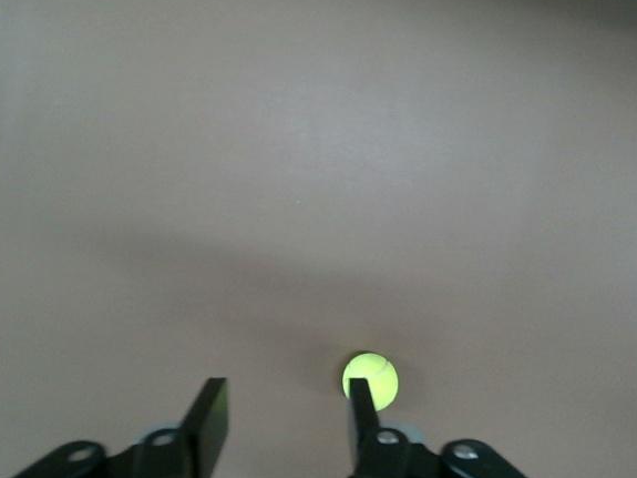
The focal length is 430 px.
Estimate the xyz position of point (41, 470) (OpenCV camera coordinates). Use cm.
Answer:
(-6.7, 5.6, 10.2)

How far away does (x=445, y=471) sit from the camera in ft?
0.346

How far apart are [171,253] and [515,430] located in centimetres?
49.0

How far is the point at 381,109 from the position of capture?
0.503 m

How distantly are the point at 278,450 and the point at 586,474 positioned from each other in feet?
1.320

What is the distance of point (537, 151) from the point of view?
512 millimetres

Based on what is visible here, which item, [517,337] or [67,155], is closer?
[67,155]

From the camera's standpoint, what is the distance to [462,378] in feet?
1.779

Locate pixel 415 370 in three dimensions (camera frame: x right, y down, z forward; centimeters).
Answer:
(12.2, 16.6, 54.0)

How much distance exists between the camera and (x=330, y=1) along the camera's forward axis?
0.488 m

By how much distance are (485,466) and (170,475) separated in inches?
2.92

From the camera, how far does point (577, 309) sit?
0.536 m

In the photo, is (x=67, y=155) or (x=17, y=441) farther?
(x=17, y=441)

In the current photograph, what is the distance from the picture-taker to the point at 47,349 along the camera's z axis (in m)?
0.525

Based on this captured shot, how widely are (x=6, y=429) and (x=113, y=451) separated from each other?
139mm

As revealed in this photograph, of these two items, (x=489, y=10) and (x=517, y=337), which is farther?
(x=517, y=337)

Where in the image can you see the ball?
[370,380]

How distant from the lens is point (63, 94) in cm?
49.2
